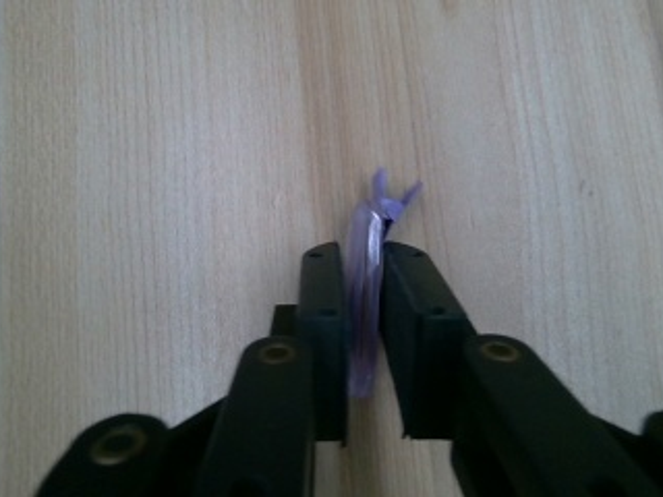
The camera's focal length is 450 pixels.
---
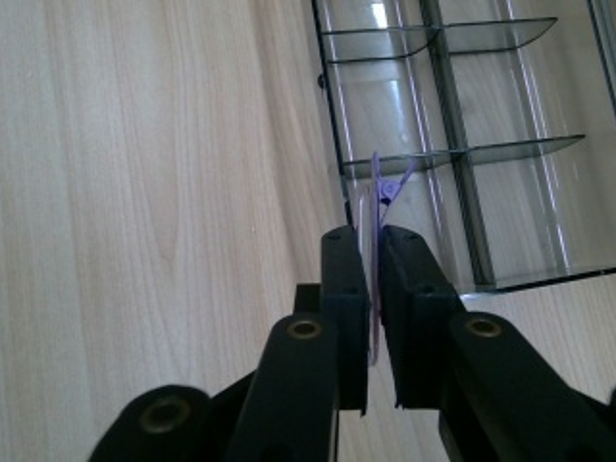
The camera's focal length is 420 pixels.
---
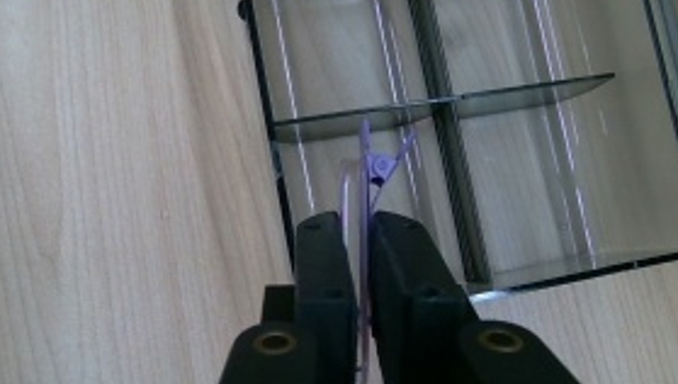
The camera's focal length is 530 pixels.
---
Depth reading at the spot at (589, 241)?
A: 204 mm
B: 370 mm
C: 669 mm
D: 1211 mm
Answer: A
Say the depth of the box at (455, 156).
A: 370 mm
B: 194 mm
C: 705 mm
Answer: B
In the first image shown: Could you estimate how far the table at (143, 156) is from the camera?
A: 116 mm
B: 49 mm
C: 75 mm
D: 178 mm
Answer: A
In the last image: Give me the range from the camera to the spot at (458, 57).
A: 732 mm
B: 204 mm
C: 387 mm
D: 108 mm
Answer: B
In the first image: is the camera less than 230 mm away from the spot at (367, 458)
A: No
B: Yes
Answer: B
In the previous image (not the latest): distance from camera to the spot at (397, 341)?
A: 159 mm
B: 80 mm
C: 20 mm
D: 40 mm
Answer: B
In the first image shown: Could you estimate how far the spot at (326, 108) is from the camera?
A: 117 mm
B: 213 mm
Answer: A
